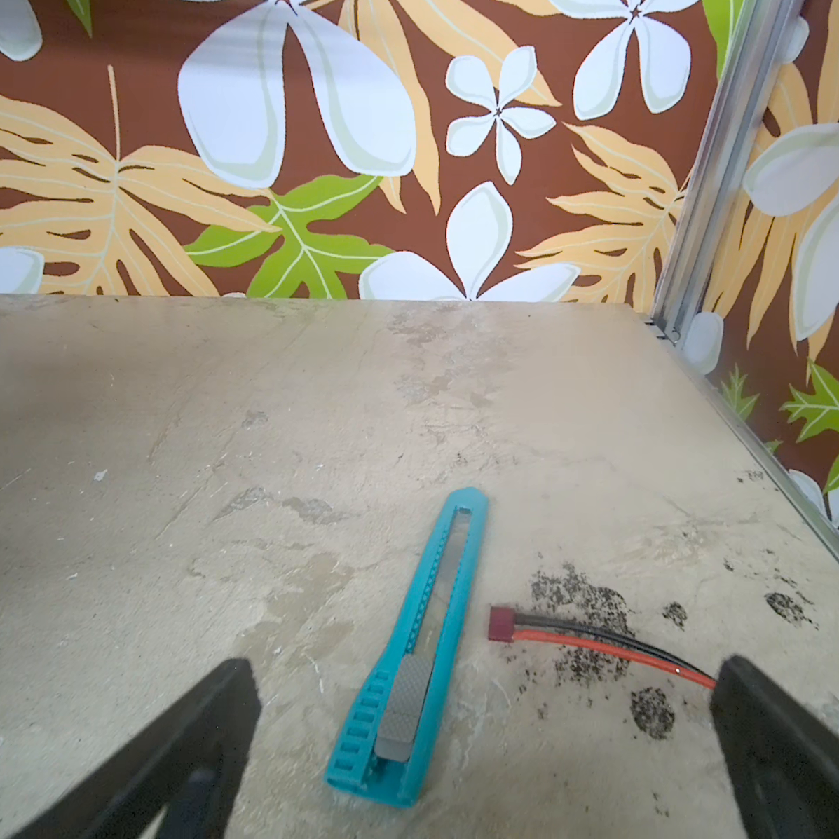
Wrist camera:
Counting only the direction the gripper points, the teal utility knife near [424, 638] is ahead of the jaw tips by 81mm.
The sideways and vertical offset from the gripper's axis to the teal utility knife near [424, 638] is 26mm left and 84mm down.
